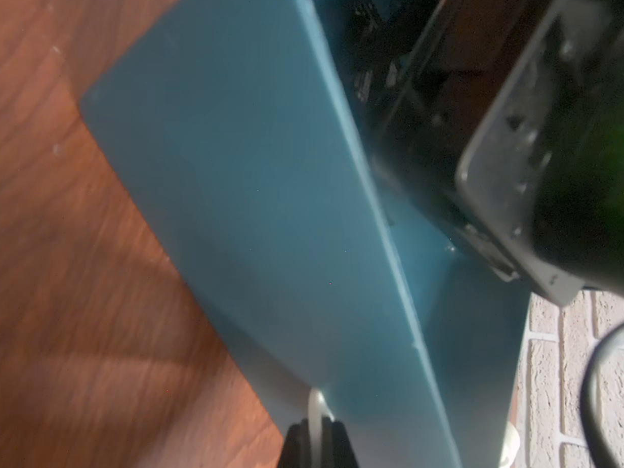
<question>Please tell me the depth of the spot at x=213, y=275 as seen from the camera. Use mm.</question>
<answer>89 millimetres</answer>
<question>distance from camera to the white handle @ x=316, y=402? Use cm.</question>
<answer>9.2 centimetres</answer>
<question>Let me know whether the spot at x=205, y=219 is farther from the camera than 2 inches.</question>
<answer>yes</answer>
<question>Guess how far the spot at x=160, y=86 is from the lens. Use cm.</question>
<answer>6.2 centimetres</answer>
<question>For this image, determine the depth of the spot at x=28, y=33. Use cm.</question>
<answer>7.4 centimetres</answer>
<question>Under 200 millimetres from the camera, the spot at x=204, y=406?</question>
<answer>yes</answer>
